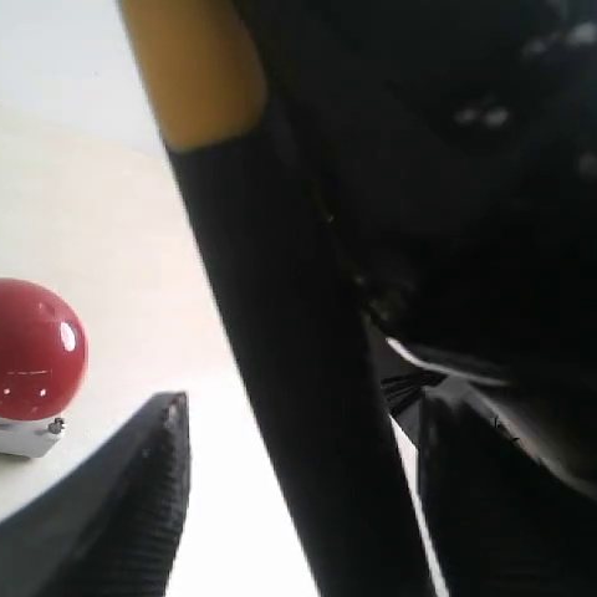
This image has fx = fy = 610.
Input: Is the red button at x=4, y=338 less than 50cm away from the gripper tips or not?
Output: yes
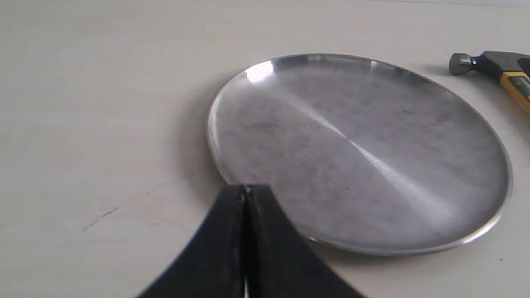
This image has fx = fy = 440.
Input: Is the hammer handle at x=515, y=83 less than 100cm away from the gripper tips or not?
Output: yes
